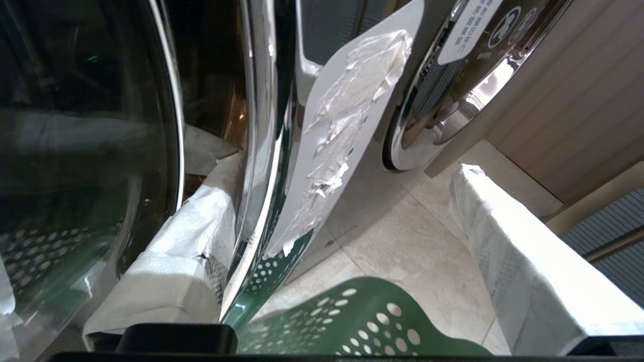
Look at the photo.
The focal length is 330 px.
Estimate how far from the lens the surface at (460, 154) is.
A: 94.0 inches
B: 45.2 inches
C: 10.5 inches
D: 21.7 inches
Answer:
B
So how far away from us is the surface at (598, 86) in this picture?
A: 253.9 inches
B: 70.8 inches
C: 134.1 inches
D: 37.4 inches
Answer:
D
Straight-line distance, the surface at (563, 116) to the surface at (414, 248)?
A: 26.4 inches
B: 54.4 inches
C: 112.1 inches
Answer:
A
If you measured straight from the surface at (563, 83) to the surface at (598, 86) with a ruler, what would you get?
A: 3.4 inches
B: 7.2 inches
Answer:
A
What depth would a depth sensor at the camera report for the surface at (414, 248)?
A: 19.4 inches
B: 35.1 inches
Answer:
B
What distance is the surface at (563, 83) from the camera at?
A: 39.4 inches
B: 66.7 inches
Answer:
A
